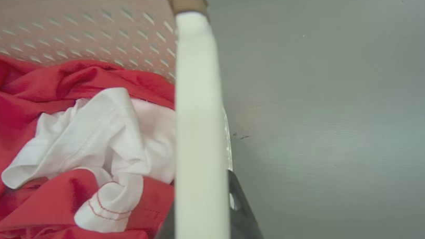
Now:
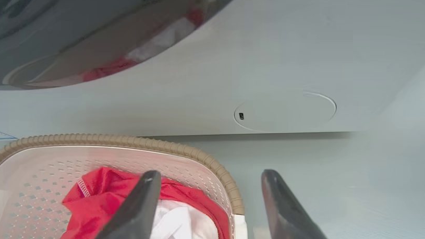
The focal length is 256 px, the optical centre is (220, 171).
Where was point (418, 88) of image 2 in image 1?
out of view
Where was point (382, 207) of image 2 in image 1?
out of view
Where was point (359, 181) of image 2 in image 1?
out of view
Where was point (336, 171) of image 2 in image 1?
out of view
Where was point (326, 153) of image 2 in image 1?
out of view
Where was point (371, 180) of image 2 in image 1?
out of view
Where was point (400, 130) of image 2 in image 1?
out of view
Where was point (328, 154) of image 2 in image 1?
out of view
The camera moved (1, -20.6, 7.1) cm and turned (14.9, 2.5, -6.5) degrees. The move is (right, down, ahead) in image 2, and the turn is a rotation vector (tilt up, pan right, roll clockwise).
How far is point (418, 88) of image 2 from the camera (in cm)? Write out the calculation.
Match in image 1: out of view, so can't triangulate
Depth by eye ≈ 33.9 cm
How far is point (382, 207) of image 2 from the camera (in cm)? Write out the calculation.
Match in image 1: out of view, so can't triangulate
Depth by eye ≈ 30.8 cm
